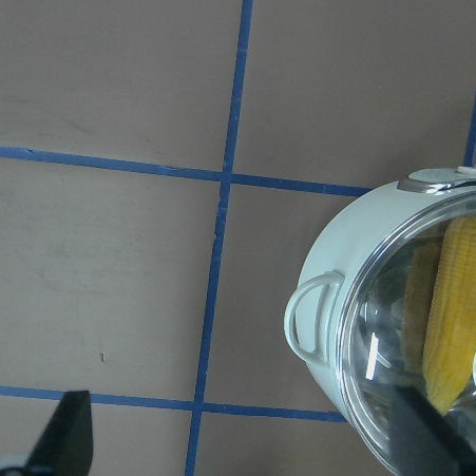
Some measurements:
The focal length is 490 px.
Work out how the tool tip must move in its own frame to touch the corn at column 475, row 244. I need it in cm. right by 21.7, up by 1.5 and forward by 24.6
